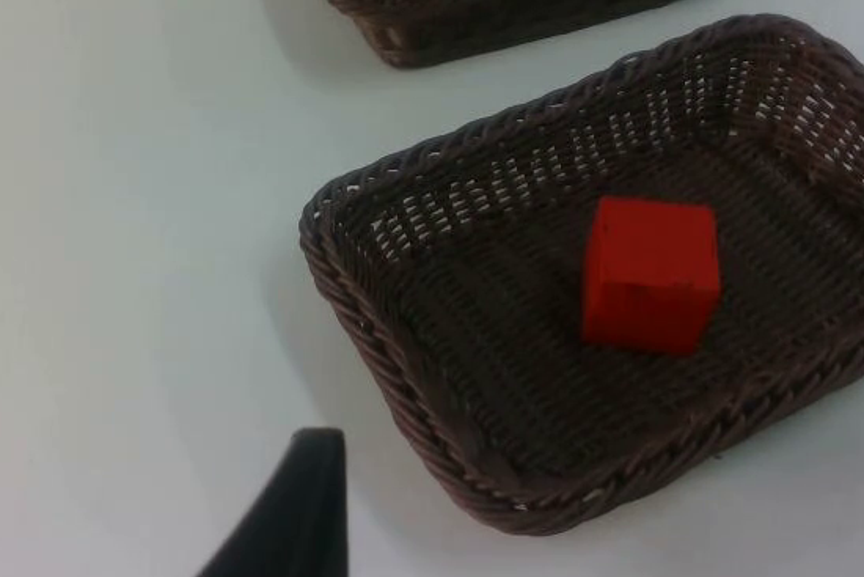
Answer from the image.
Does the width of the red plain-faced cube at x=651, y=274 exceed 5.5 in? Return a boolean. false
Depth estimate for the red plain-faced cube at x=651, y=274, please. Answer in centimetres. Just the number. 41.5
